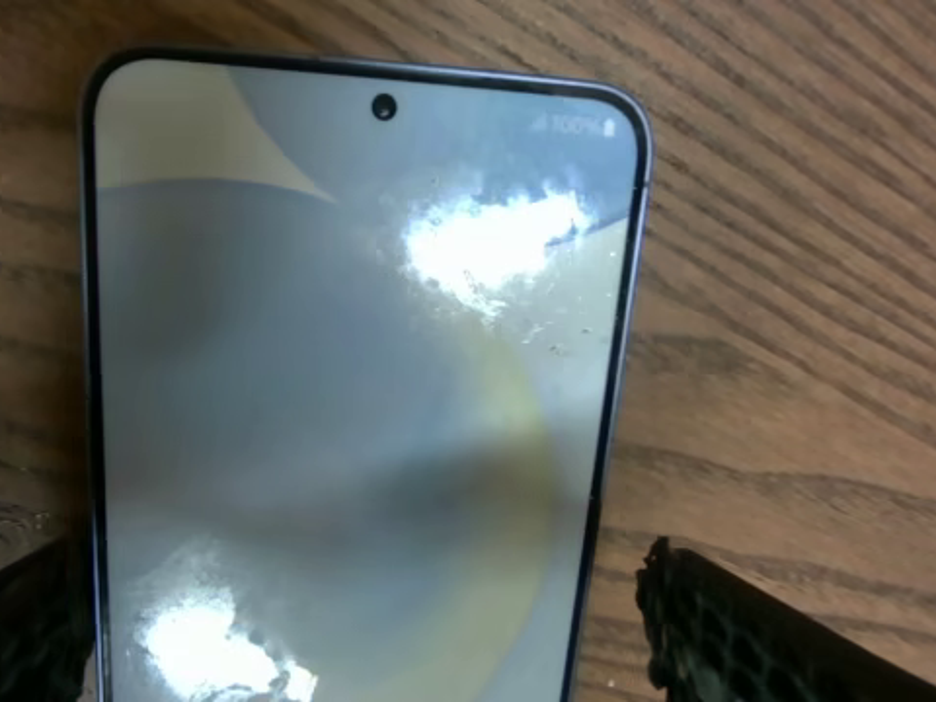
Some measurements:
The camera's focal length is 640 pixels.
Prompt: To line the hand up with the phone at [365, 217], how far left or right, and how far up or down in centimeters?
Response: That's 0.1 cm to the left and 5.1 cm up.

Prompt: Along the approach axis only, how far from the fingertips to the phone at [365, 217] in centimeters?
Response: Still 1.5 cm.

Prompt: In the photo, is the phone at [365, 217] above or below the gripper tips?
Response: The phone at [365, 217] appears above the gripper tips in the photo.

